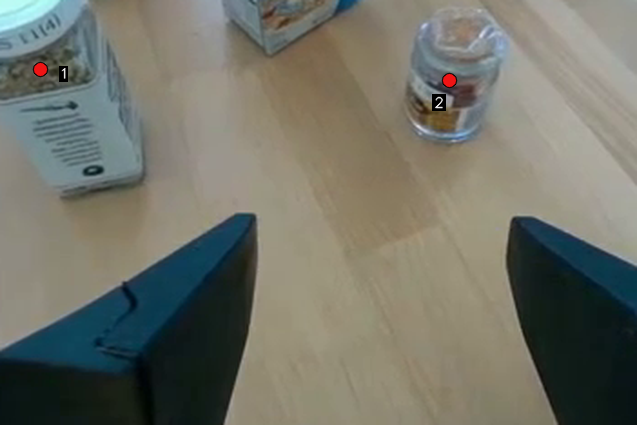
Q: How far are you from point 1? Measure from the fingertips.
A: Roughly 15.3 centimetres.
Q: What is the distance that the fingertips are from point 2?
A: 16.1 centimetres in a straight line.
